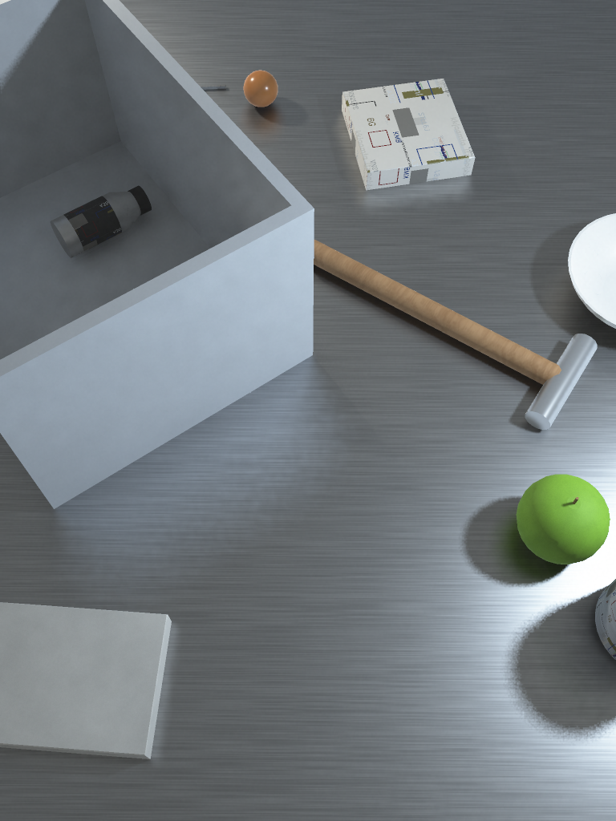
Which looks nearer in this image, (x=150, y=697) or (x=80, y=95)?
(x=150, y=697)

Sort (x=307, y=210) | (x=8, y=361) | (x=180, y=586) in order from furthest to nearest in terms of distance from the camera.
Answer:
(x=180, y=586) > (x=307, y=210) > (x=8, y=361)

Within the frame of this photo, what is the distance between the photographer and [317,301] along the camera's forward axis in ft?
2.961

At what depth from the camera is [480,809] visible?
662 millimetres

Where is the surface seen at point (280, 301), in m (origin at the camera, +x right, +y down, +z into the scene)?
(-0.025, -0.098, 0.752)

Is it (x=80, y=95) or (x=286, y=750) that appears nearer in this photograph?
(x=286, y=750)

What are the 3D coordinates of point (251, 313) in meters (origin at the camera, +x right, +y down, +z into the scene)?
(-0.050, -0.086, 0.737)

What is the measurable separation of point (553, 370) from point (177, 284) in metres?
0.397

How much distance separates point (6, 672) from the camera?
689 mm

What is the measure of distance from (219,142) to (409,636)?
18.42 inches

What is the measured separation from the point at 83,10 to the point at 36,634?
2.043 feet

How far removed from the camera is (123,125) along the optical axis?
38.18 inches

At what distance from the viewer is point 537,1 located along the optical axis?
3.774 ft

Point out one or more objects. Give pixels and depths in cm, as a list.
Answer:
- hammer (472, 334): 85.4 cm
- bottle (99, 220): 90.4 cm

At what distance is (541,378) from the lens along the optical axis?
0.835 m

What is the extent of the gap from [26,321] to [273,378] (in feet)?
0.894

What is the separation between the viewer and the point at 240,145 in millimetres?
711

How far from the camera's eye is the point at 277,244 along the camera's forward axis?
684 millimetres
